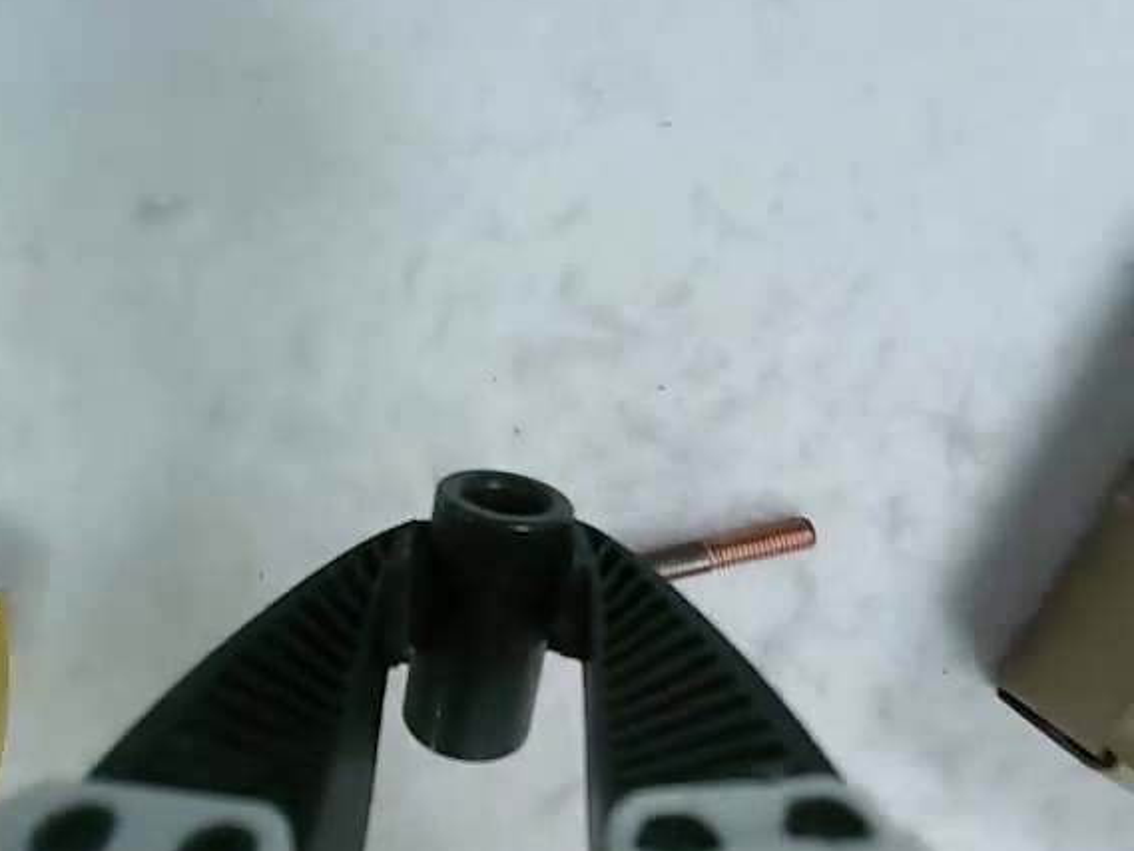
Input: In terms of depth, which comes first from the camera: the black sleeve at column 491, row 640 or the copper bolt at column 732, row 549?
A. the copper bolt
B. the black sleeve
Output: B
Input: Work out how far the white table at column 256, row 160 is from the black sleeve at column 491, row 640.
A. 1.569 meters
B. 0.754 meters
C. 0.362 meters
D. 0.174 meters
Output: D
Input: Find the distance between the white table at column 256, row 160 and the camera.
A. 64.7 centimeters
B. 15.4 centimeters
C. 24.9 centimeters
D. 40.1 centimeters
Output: C
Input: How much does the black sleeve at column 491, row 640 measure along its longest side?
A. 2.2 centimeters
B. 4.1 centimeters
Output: B
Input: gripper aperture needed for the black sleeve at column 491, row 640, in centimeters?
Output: 2.0 centimeters.
